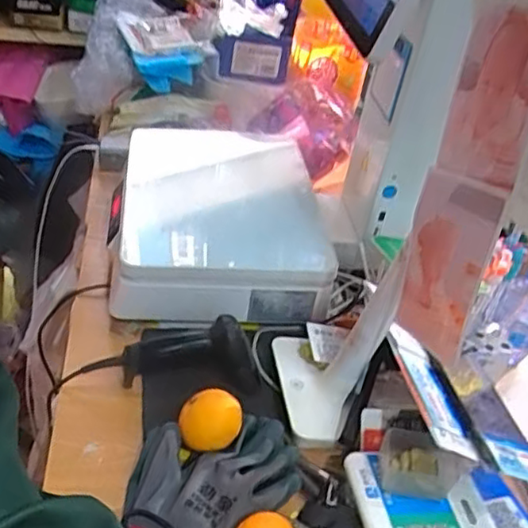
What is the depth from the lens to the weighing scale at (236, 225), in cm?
90.7
